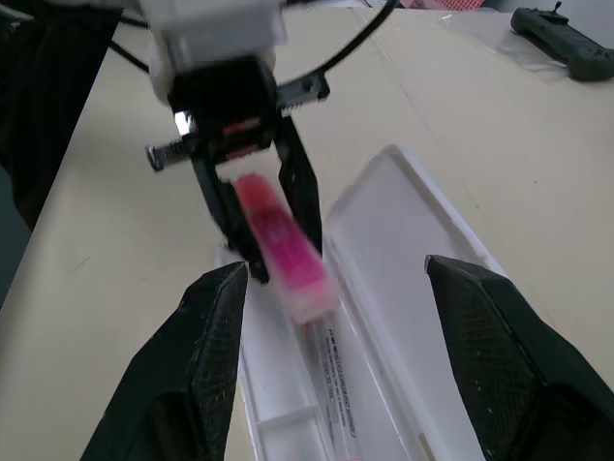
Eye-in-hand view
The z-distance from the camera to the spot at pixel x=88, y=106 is 40.6 cm.
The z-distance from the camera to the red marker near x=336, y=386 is 23.0 cm.
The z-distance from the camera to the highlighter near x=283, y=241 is 20.0 cm.
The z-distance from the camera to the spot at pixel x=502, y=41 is 61.9 cm.
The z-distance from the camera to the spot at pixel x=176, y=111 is 17.7 cm.
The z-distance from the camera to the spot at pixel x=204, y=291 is 7.8 cm.
